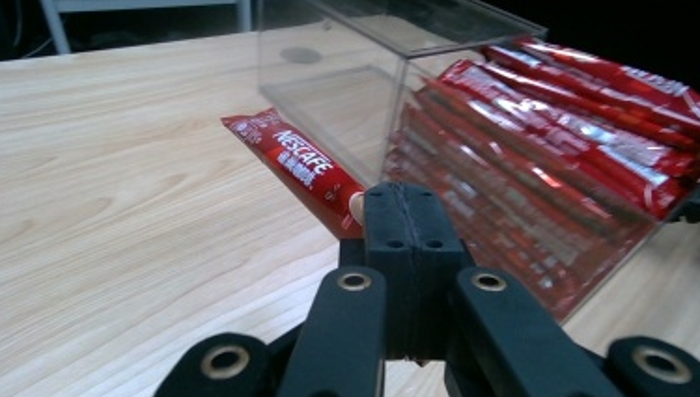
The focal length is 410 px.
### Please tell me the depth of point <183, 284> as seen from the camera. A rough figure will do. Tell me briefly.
About 0.23m.

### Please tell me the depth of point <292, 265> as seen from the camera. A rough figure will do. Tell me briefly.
About 0.24m.

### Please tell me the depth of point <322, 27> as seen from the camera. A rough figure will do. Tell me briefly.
About 0.29m.

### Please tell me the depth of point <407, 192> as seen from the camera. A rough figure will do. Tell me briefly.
About 0.11m.

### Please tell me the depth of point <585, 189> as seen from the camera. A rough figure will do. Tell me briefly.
About 0.19m.

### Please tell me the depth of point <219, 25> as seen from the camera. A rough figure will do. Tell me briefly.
About 1.90m.

